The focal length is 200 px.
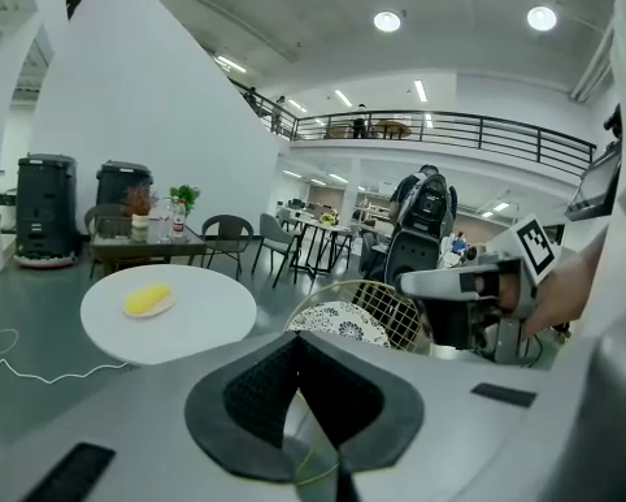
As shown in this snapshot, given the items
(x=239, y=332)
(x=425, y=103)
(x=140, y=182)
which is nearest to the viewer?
(x=239, y=332)

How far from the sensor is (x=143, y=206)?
956mm

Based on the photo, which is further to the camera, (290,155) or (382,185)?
(290,155)

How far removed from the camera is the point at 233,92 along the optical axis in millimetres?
2628

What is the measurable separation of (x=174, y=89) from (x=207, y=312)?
11.090ft

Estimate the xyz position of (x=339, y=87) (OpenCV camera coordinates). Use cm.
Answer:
(92.6, -502.3, 493.7)

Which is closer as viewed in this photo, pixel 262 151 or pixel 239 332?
pixel 239 332

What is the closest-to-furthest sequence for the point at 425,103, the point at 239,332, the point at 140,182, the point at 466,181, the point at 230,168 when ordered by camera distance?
the point at 239,332 → the point at 140,182 → the point at 230,168 → the point at 466,181 → the point at 425,103

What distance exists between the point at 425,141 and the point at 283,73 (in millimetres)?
5120

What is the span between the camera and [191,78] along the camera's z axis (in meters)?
2.025

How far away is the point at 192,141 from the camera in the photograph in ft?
8.000

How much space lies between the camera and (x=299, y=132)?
6006mm

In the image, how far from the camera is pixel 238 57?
197.30 inches

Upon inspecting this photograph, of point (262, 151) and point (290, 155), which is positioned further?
point (290, 155)

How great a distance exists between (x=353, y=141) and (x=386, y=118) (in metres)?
1.187

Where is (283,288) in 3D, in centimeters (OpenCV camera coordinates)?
(-35.0, 45.3, 234.2)

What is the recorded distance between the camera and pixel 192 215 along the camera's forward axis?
9.326 feet

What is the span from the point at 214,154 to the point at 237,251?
200.6cm

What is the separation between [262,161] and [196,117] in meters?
1.521

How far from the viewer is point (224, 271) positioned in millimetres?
2289

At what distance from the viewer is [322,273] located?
3.105 meters

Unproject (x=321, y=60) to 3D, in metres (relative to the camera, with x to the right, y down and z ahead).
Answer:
(0.383, -5.720, 4.418)

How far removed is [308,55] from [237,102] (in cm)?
403.9
